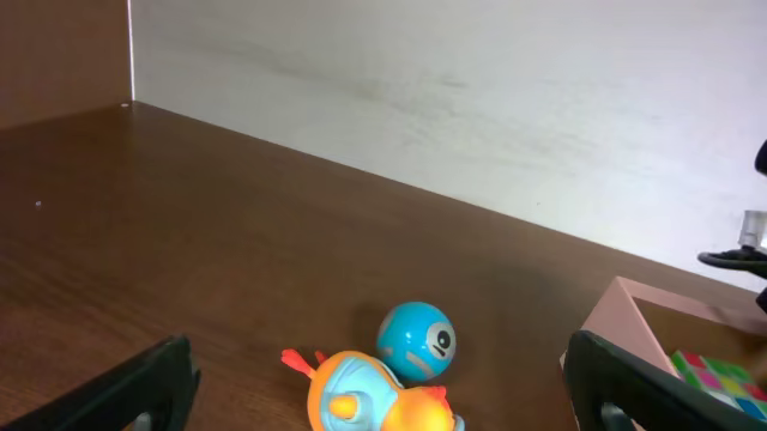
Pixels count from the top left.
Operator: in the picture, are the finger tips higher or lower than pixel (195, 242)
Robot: lower
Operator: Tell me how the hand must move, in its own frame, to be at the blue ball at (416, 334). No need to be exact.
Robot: right: 2 cm, down: 12 cm, forward: 14 cm
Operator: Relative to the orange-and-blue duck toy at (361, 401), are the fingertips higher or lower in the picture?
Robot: higher
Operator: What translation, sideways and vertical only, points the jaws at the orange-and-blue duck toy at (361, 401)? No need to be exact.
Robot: left: 1 cm, down: 12 cm
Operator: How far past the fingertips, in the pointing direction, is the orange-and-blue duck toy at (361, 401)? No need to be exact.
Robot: 8 cm
